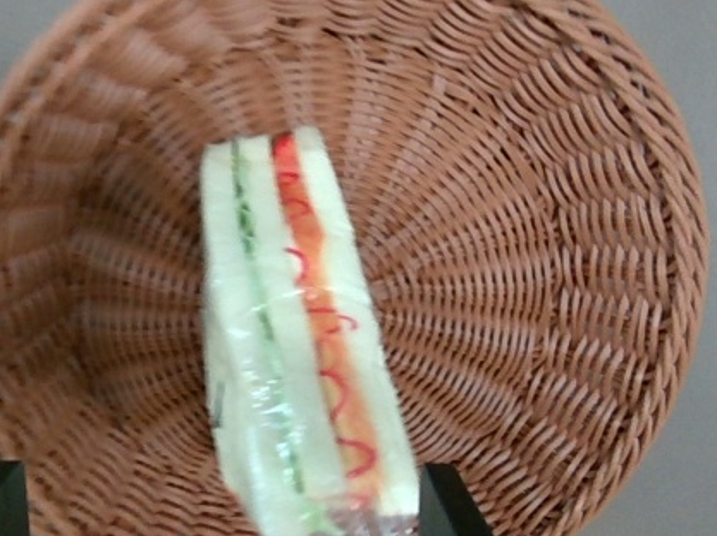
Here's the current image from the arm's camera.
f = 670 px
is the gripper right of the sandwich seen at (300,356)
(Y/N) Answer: N
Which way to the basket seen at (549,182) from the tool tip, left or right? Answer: Right
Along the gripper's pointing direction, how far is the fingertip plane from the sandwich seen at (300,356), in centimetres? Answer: About 4.8 centimetres
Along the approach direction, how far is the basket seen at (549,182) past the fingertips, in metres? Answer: About 0.137 metres
